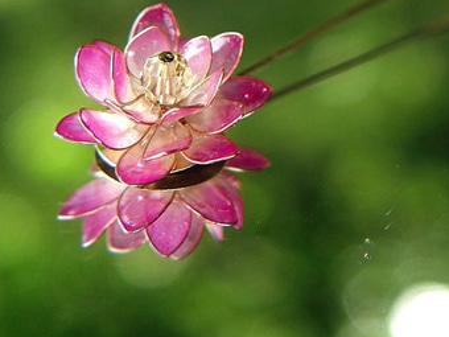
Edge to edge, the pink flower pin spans 18 millimeters.
